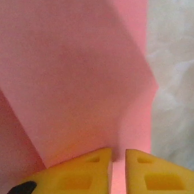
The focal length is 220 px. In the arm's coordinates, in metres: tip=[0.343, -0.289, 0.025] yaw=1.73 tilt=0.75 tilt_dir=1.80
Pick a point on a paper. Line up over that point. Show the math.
Paper: at (53, 48)
Going straight down, the gripper lands at: (106, 149)
Error right in the picture: about -0.018 m
Error up in the picture: about 0.050 m
Picture right, in the arm's axes = (cos(yaw), sin(yaw)) = (cos(1.73), sin(1.73)) = (-0.159, 0.987)
Picture up, in the arm's axes = (-sin(yaw), cos(yaw)) = (-0.987, -0.159)
Move = error right * picture right + error up * picture up = -0.018 * (-0.159, 0.987) + 0.050 * (-0.987, -0.159) = (-0.046, -0.026) m
New position = tip + move = (0.343, -0.289) + (-0.046, -0.026) = (0.297, -0.315) m
Length of the move = sqrt((-0.046)^2 + (-0.026)^2) = 0.053 m
Lined up before the move (within 0.02 m)? 0.053 >= 0.02, so no
